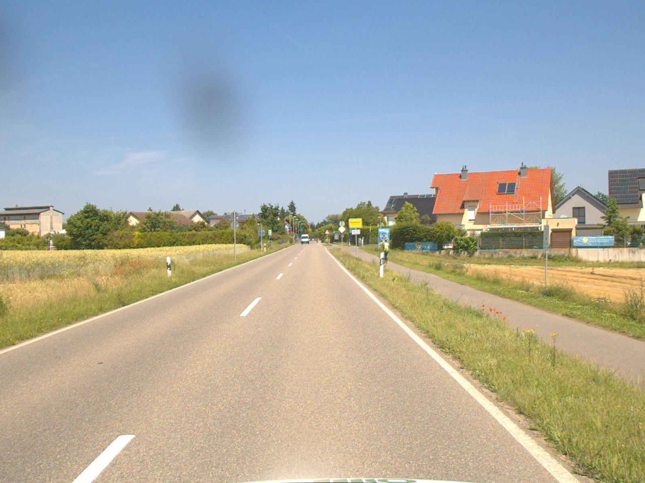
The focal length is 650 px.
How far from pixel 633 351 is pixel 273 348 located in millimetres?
6518

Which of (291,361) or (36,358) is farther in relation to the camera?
(36,358)

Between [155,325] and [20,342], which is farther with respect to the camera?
[155,325]

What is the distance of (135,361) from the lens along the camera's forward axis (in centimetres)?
832

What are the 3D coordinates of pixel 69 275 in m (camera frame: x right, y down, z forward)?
(-9.89, 1.28, 25.59)

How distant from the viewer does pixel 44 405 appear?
608 centimetres

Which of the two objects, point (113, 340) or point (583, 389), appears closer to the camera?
point (583, 389)

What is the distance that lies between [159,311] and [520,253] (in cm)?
6229

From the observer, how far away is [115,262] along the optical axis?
30180mm

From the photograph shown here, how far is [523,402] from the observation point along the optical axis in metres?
5.94

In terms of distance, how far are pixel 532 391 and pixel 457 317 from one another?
5.43m

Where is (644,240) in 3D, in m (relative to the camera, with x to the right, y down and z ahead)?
(33.18, -0.13, 66.64)

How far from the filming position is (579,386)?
611cm

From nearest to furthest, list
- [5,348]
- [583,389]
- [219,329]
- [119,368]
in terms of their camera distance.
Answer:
[583,389] < [119,368] < [5,348] < [219,329]

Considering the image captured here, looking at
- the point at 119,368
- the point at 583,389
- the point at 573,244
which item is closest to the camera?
the point at 583,389

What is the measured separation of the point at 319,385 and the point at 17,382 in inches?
132

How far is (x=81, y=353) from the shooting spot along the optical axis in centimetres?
914

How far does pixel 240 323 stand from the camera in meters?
11.7

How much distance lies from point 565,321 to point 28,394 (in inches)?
486

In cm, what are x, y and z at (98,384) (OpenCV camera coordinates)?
(-236, 144, 689)

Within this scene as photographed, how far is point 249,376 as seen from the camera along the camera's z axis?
7.25 metres

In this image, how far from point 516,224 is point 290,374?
73660 millimetres

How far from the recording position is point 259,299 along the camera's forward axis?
16170mm
